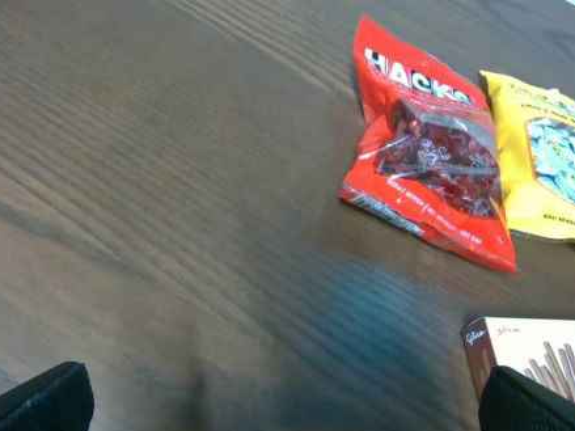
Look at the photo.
Along where the gripper points, the separation between its tips and the yellow packet at (563, 178) is 18.6 cm.
With the gripper as reference, the yellow packet at (563, 178) sits to the right.
The straight-line distance between the gripper tips and the red packet at (421, 178) is 16.4 cm.
